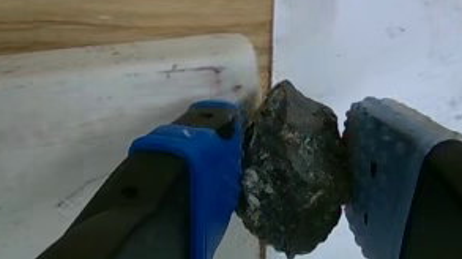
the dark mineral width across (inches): 1
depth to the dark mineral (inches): 5
